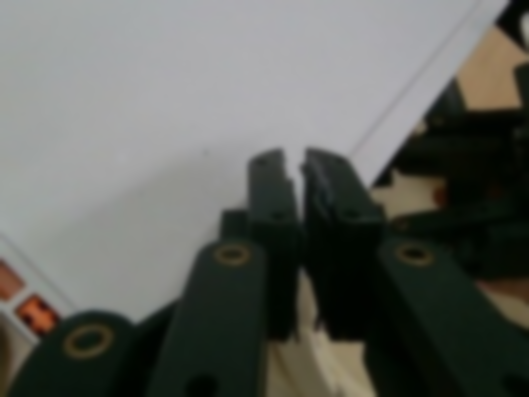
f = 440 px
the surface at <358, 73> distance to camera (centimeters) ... 14.3
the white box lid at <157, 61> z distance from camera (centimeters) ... 12.0
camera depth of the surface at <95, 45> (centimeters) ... 11.5
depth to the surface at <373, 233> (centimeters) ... 7.6
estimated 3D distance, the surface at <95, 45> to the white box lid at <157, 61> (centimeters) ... 1.7
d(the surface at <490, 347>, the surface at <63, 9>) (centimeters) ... 12.4
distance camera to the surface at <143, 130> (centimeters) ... 11.1
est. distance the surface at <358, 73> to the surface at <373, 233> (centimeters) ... 8.3
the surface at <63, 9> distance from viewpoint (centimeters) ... 11.6
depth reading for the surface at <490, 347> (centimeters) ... 5.3
